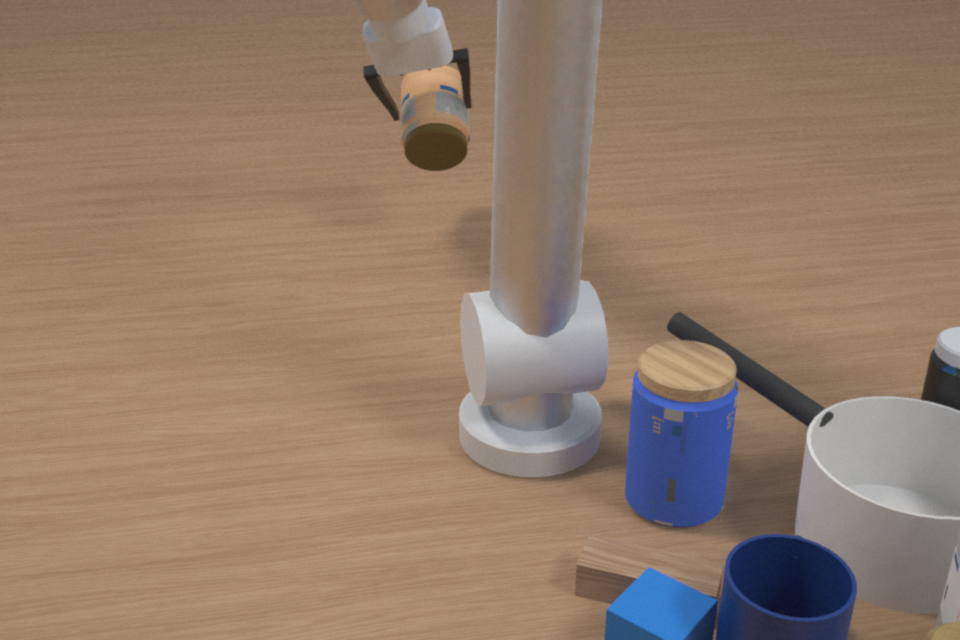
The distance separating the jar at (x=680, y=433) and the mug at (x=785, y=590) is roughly 15.4 cm.
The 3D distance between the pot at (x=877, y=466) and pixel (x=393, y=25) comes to 67.5 cm.
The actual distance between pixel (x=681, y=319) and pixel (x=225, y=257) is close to 67.2 cm.
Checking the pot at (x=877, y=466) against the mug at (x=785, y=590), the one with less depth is the mug.
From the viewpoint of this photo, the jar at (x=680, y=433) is 90.1 cm away.
